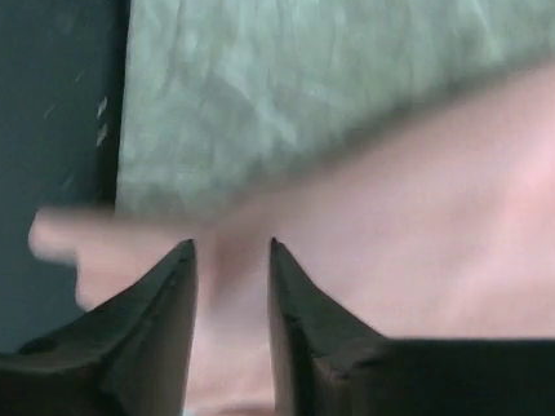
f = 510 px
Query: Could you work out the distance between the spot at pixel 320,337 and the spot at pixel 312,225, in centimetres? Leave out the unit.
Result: 11.2
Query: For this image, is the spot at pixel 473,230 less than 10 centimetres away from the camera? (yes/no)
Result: No
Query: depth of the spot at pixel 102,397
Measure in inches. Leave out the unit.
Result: 2.3
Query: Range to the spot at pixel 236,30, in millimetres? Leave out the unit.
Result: 156
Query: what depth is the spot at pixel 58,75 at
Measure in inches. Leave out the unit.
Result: 6.5
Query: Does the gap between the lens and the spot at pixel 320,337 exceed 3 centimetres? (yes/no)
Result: Yes
